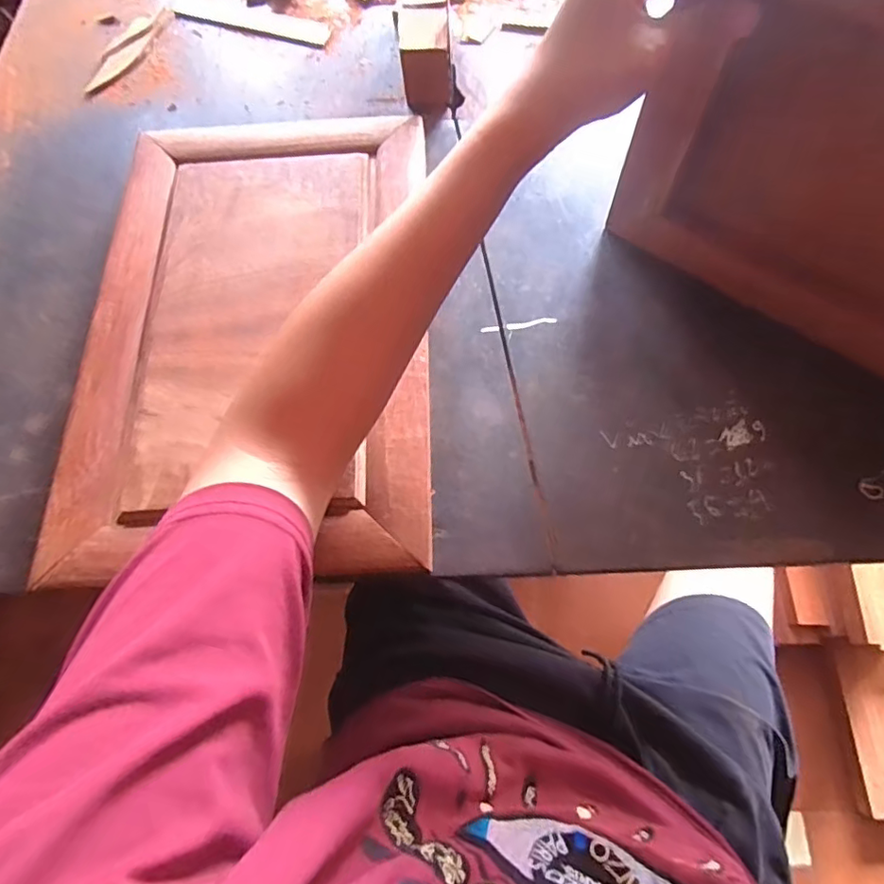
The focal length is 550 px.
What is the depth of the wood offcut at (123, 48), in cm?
54.6
